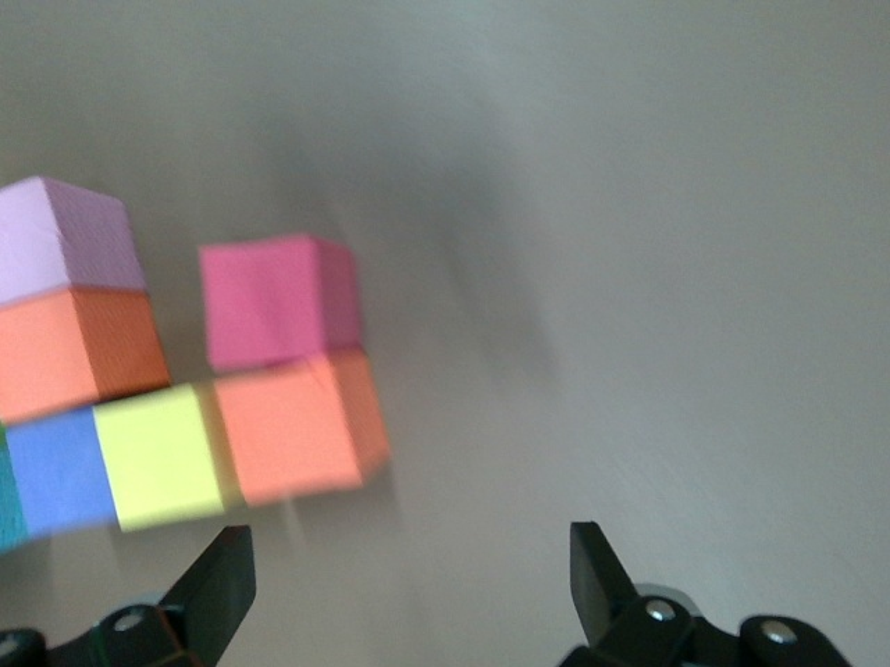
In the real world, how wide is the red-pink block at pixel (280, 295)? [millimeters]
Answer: 81
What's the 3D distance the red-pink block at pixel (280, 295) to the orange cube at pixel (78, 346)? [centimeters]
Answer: 11.8
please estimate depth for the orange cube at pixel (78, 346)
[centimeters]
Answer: 28.1
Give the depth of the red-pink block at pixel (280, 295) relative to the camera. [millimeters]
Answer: 260
